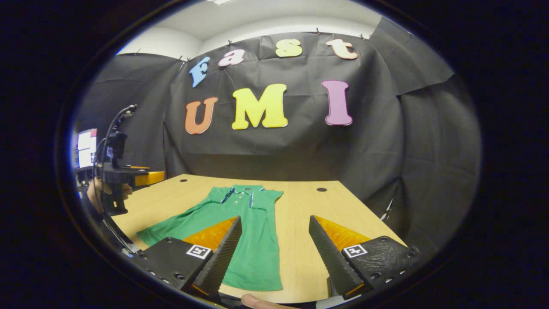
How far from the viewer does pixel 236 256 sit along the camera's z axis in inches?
9.77

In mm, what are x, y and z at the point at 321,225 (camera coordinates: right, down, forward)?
(46, 77, 117)

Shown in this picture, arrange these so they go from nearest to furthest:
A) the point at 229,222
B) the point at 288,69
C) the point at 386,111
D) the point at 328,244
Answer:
the point at 328,244, the point at 229,222, the point at 386,111, the point at 288,69

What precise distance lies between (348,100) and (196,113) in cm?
102.6

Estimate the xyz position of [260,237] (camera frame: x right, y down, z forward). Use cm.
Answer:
(-4.4, 25.5, 32.9)

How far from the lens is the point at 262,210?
47.6 centimetres

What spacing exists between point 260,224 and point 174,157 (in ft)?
3.225

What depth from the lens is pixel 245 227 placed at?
36.9 cm

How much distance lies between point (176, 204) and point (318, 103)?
0.899 m

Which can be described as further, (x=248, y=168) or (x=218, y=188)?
(x=248, y=168)

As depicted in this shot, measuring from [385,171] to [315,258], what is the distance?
2.288ft

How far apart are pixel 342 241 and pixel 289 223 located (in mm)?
359

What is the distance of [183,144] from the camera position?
87.9cm

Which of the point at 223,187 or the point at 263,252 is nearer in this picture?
the point at 263,252

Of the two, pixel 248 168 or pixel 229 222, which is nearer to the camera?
pixel 229 222

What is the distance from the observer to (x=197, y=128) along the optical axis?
853 millimetres

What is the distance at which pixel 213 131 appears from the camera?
82.9cm

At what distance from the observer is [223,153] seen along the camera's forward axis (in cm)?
82.2

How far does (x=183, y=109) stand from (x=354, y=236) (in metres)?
1.254

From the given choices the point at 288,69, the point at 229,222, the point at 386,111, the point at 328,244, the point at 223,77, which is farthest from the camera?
the point at 223,77

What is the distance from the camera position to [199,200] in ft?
1.709

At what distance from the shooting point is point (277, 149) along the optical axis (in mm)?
756

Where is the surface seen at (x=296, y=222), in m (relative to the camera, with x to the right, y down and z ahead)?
(0.068, 0.239, 0.406)
